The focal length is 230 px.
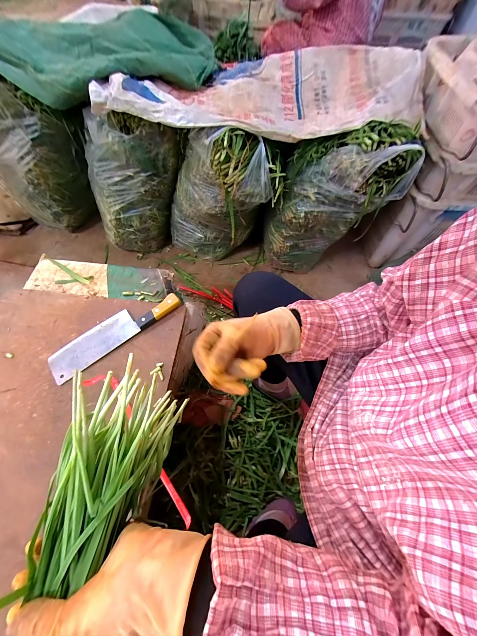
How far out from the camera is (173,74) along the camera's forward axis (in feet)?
2.19

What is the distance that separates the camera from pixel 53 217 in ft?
3.26

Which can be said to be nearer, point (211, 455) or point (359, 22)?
point (211, 455)

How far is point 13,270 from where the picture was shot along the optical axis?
3.247 feet

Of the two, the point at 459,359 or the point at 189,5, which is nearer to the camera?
the point at 459,359

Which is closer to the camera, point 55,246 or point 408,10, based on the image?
point 55,246

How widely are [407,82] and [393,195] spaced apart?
1.021 ft

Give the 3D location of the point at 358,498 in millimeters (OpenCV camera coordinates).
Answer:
(147, 221, 279)

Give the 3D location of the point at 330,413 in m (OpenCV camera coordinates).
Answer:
(0.144, 0.150, 0.357)

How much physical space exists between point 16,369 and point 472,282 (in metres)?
0.68

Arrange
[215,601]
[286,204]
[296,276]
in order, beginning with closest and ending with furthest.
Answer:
[215,601]
[286,204]
[296,276]

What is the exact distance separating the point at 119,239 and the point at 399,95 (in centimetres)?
102.5

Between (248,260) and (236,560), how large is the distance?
966 mm

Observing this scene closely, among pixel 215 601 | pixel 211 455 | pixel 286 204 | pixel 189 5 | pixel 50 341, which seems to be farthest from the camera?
pixel 189 5

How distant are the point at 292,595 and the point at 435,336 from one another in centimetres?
25.5

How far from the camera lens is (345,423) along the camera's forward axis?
1.024ft

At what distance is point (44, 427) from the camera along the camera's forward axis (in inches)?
15.48

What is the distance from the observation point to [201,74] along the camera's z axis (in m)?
0.71

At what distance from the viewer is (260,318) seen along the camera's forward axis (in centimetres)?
32.2

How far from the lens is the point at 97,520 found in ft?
0.72

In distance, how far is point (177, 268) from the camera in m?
1.01

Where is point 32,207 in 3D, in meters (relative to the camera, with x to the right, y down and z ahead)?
(-0.877, -0.469, 0.966)

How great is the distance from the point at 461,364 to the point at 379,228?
979 mm
